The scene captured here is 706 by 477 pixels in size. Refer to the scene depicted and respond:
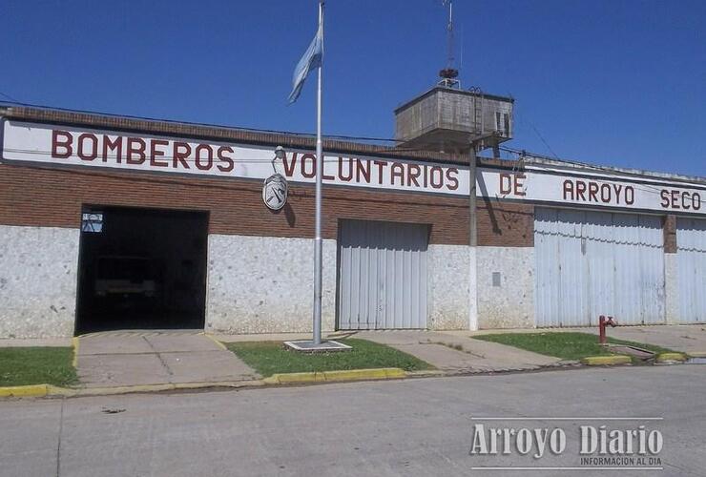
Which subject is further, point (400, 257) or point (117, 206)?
point (400, 257)

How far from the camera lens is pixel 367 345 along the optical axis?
1532cm

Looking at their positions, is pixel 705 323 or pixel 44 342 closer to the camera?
pixel 44 342

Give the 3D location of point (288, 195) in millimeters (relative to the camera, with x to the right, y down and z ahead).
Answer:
(-1669, -1125, 17547)

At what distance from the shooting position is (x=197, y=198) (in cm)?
1667

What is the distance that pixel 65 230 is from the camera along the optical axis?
1555 cm

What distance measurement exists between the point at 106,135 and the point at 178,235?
31.7 ft

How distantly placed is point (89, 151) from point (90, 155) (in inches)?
3.6

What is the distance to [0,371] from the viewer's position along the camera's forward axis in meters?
11.0

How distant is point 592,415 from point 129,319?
16527 millimetres

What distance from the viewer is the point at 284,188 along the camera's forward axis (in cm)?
1727

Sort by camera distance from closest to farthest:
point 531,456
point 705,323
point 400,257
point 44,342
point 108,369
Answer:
point 531,456 → point 108,369 → point 44,342 → point 400,257 → point 705,323

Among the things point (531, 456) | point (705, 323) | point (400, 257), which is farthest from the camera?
point (705, 323)

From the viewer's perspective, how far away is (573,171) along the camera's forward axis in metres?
21.3

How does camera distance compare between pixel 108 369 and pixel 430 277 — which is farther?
pixel 430 277

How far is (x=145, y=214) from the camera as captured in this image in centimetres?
2306

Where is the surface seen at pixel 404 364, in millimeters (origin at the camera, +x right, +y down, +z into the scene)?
(1003, 2438, 13055)

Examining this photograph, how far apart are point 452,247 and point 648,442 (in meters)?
12.6

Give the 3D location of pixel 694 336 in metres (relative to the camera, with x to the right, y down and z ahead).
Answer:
(9.86, 2.83, 19.56)

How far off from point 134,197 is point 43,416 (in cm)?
838

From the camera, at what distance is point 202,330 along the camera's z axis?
17.7m

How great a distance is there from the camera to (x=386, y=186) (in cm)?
1877

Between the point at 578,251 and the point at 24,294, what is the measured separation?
622 inches
